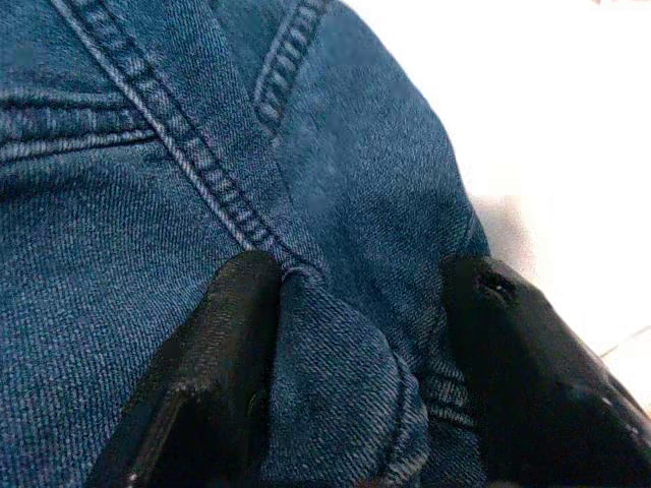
The point at 161,329 appears at a camera distance of 0.086 metres.
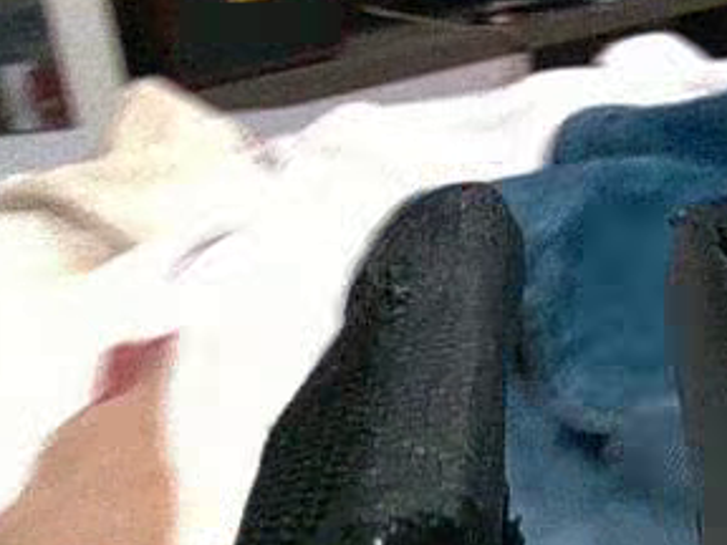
The point at 109,34 appears at a camera distance of 1.268 metres.
